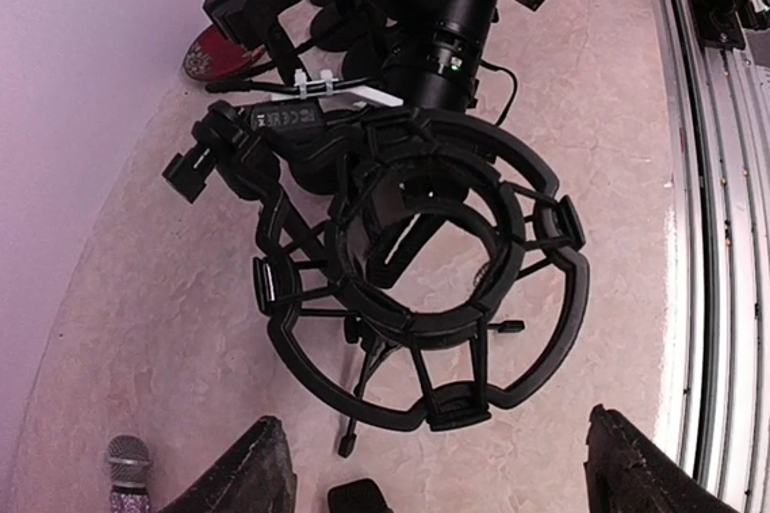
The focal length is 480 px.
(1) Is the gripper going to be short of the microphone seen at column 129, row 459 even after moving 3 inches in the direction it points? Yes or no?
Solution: yes
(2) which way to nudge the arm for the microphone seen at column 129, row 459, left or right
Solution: left
